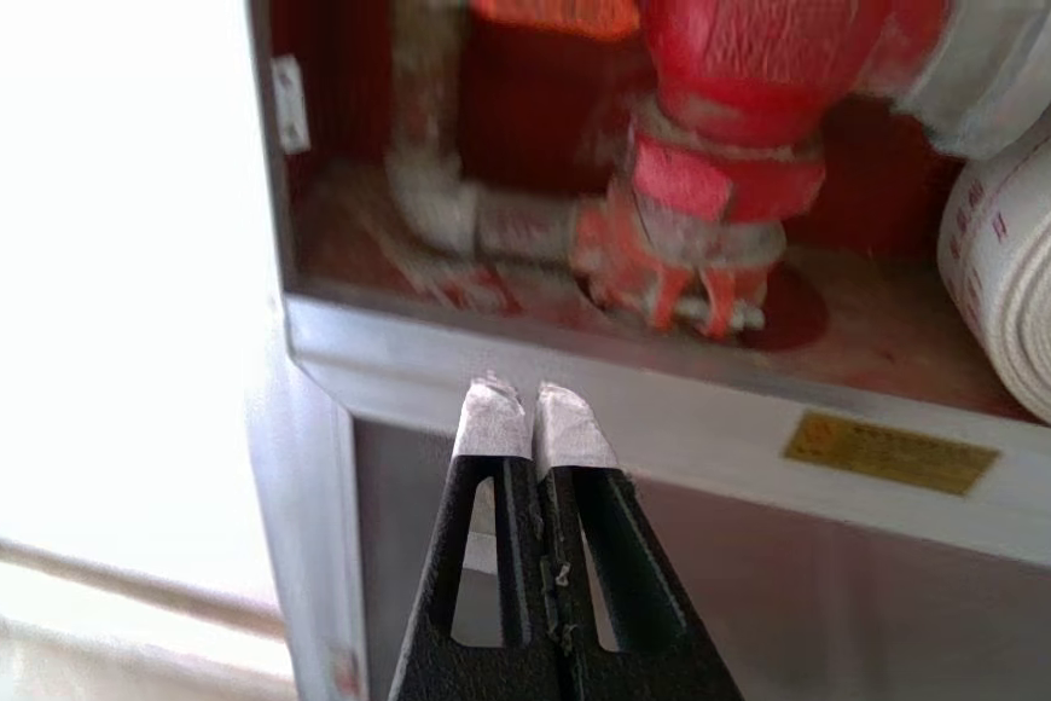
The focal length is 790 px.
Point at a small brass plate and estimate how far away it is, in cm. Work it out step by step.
Pixel: (888, 452)
Opposite edges: (793, 434), (983, 474)
Apparent size = sqrt((983 - 793)^2 + (474 - 434)^2) = 194 px
True size: about 9.1 cm
Depth = focal length * true size / apparent size = 790 * 9.1 / 194 = 37.1 cm
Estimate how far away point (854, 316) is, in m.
0.431
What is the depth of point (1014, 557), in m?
0.404
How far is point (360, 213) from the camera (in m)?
0.475
